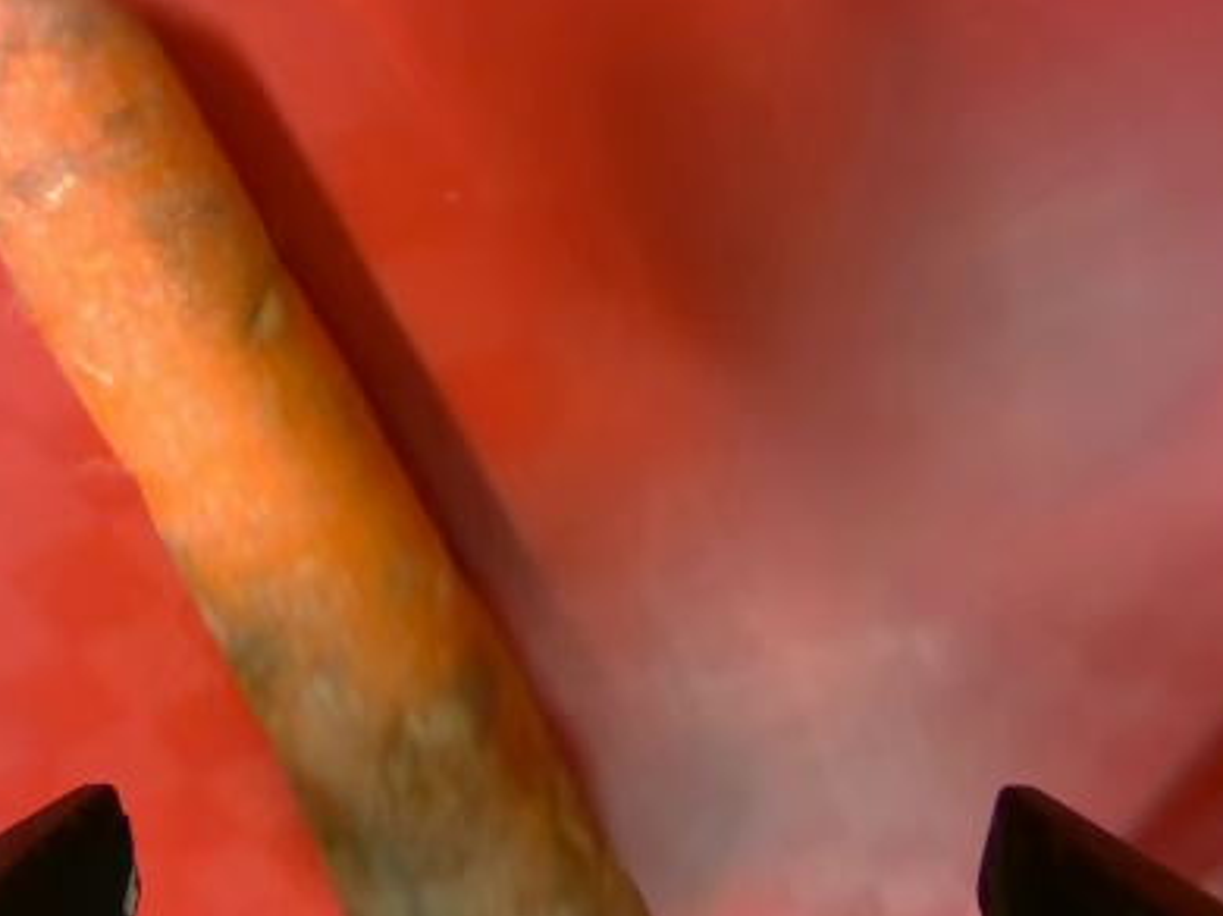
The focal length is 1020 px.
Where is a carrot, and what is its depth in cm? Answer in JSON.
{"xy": [490, 901], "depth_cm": 10.3}
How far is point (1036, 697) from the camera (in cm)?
14.4
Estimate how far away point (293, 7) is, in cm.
8.5
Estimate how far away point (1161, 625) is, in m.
0.141
